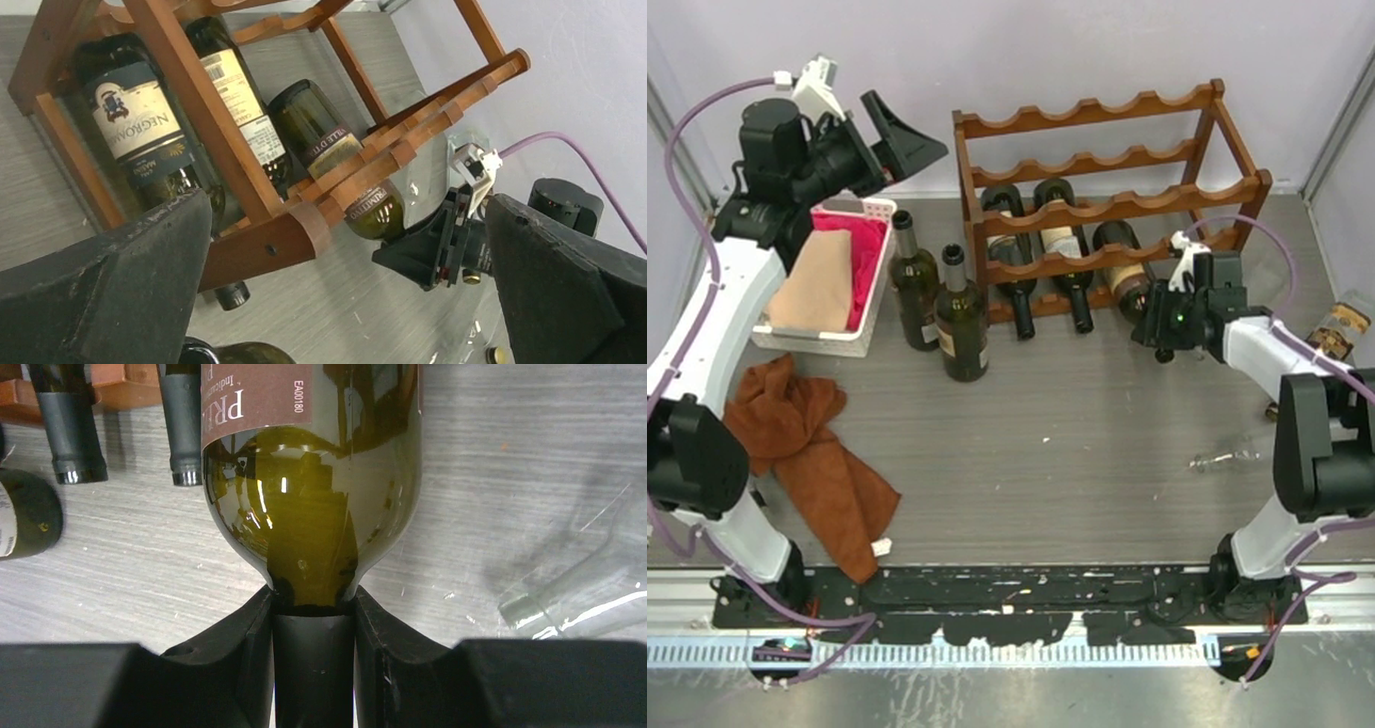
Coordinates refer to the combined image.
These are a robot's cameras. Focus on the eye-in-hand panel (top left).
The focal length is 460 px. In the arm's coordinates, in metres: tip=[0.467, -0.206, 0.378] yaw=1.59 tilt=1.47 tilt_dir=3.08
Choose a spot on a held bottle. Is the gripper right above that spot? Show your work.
Held bottle: pixel (372, 206)
Spot straight below the gripper: (70, 335)
Offset right in the image ≈ 0.247 m
Offset up in the image ≈ 0.153 m
Image right, in the arm's axes = (cos(yaw), sin(yaw)) = (cos(1.59), sin(1.59)) = (-0.019, 1.000)
Image up, in the arm's axes = (-sin(yaw), cos(yaw)) = (-1.000, -0.019)
Move = offset right · image right + offset up · image up = 0.247 · (-0.019, 1.000) + 0.153 · (-1.000, -0.019) = (-0.158, 0.244) m
New position = tip + move = (0.467, -0.206) + (-0.158, 0.244) = (0.309, 0.038) m
Distance to move = √((-0.158)² + 0.244²) = 0.291 m
Lined up (within 0.02 m)? 0.291 ≥ 0.02, so no
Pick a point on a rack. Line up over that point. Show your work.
Rack: pixel (255, 244)
Spot straight below the gripper: (70, 335)
Offset right in the image ≈ 0.044 m
Offset up in the image ≈ 0.030 m
Image right, in the arm's axes = (cos(yaw), sin(yaw)) = (cos(1.59), sin(1.59)) = (-0.019, 1.000)
Image up, in the arm's axes = (-sin(yaw), cos(yaw)) = (-1.000, -0.019)
Move = offset right · image right + offset up · image up = 0.044 · (-0.019, 1.000) + 0.030 · (-1.000, -0.019) = (-0.031, 0.043) m
New position = tip + move = (0.467, -0.206) + (-0.031, 0.043) = (0.436, -0.163) m
Distance to move = √((-0.031)² + 0.043²) = 0.053 m
Lined up before moving (within 0.02 m)? 0.053 ≥ 0.02, so no
